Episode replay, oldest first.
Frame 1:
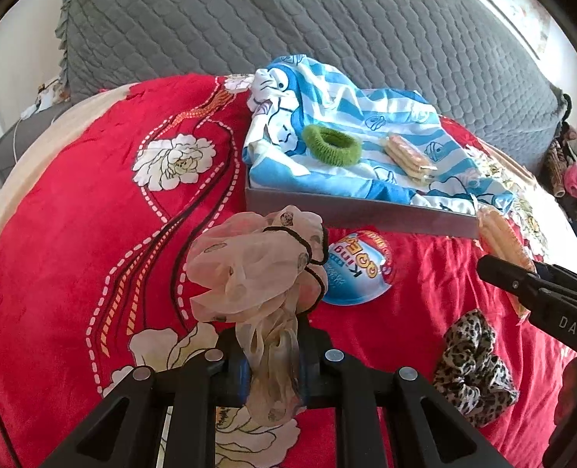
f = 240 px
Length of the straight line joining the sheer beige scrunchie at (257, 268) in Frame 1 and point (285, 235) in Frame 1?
Approximately 17 millimetres.
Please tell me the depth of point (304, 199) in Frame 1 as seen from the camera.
Roughly 179 millimetres from the viewpoint.
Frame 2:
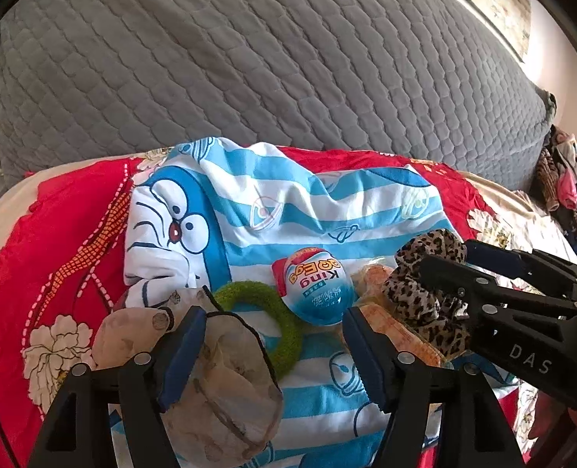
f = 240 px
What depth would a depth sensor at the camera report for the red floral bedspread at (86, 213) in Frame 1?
157 millimetres from the camera.
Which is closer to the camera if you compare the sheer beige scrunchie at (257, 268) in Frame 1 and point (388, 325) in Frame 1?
The sheer beige scrunchie at (257, 268) in Frame 1, by the look of it.
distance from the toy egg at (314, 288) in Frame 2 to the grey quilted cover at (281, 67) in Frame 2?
Around 383 millimetres.
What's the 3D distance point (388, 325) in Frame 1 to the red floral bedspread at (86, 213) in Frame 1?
Approximately 269 millimetres.
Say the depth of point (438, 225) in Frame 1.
209 millimetres, roughly.
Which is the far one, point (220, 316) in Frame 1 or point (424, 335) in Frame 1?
Point (424, 335) in Frame 1 is the more distant one.
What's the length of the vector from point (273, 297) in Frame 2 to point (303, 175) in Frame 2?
About 109 millimetres, straight-line.
